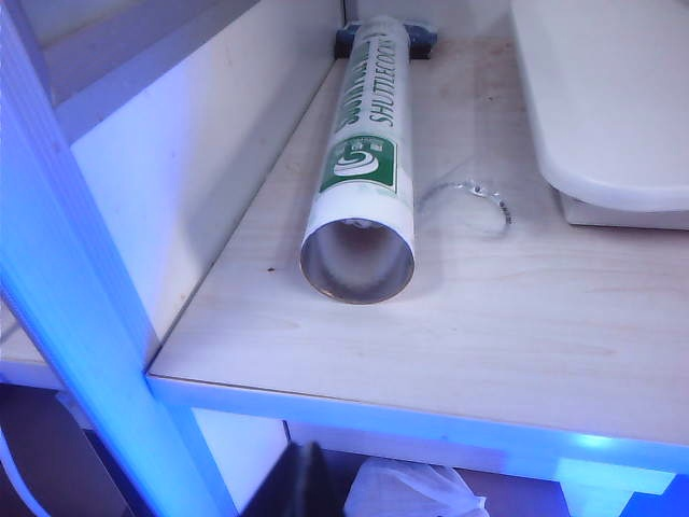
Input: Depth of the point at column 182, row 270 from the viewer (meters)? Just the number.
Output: 0.317
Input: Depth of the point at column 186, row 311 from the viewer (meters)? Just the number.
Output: 0.317
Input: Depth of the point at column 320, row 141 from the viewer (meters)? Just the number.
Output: 0.490
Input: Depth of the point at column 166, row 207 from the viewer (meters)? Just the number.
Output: 0.296
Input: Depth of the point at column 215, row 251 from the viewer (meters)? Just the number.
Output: 0.358
